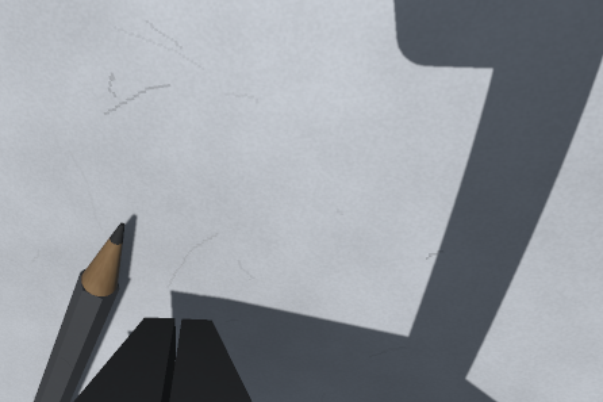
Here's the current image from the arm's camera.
fingertips to the pencil, forward component along the approach axis only?
Approximately 0.005m.
Which direction and how far sideways to align the fingertips with the pencil?
About 0.026m left, I think.
How far should the fingers shift up or down, in the wrist frame, to be in line with the pencil?
Should be 0.008m down.
